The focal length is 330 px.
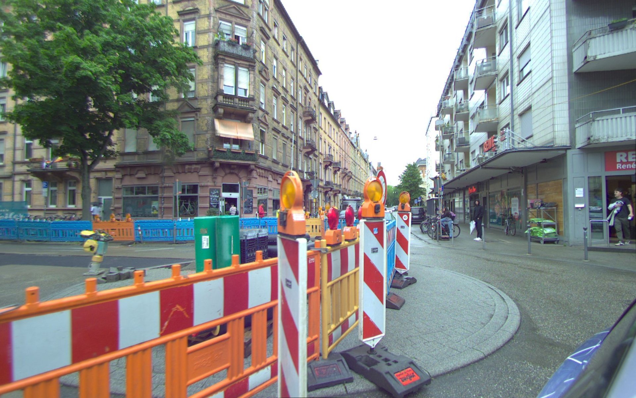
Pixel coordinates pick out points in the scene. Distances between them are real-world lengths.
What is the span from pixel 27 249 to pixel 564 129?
21318 millimetres

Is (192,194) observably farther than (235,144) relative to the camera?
No

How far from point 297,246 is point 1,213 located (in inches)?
883

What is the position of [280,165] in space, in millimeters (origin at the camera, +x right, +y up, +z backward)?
(-2984, 2525, -29047)

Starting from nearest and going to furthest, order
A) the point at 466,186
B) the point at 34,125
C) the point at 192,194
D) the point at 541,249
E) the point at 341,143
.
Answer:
the point at 541,249 < the point at 34,125 < the point at 192,194 < the point at 466,186 < the point at 341,143

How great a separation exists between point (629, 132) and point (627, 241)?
346cm

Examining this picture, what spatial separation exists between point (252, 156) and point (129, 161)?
9101 millimetres

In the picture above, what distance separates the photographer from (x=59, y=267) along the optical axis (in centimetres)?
860

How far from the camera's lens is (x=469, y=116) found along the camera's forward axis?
93.6 ft

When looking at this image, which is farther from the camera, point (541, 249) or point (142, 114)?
point (142, 114)

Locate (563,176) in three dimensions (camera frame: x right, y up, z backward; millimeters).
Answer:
(9602, 698, -12611)

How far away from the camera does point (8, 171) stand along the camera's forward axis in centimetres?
2699

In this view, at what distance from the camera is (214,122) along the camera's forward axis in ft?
71.2

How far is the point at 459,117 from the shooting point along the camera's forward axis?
2878 centimetres

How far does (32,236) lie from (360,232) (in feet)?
55.9

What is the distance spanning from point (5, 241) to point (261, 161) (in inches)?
591

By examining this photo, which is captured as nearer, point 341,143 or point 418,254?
point 418,254

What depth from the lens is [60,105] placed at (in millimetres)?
15556

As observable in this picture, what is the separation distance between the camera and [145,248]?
13309 mm

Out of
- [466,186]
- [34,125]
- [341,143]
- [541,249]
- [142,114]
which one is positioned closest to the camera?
[541,249]

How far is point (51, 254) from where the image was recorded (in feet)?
37.4

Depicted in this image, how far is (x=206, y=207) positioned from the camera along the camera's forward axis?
71.7 ft

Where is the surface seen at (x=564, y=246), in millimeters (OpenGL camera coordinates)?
(8942, -1763, -11731)
